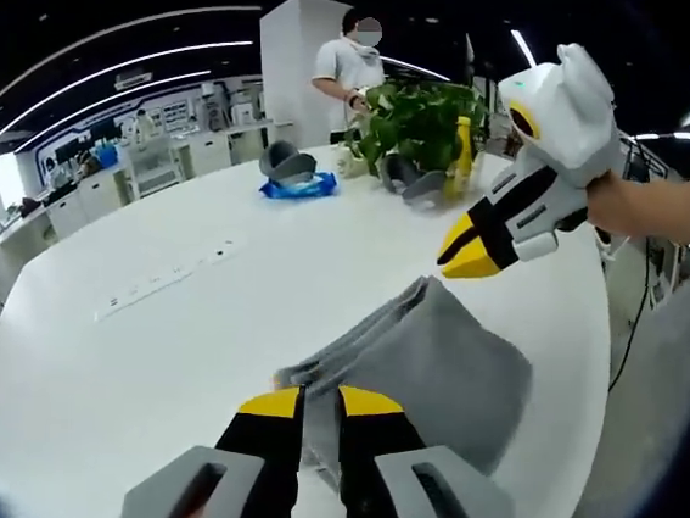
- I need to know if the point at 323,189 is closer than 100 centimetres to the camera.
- yes
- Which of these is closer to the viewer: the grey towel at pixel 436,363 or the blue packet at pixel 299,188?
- The grey towel is in front.
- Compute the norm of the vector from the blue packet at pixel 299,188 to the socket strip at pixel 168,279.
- It's about 34.7 centimetres.
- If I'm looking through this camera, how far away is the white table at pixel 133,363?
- About 19.9 centimetres.
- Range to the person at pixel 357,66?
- It's about 125.1 centimetres away.
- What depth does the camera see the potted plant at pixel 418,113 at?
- 50.8 centimetres or so.
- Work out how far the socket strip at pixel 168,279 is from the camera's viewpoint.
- Close to 32.4 centimetres.
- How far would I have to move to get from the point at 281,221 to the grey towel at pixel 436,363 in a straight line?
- My estimate is 37.6 centimetres.
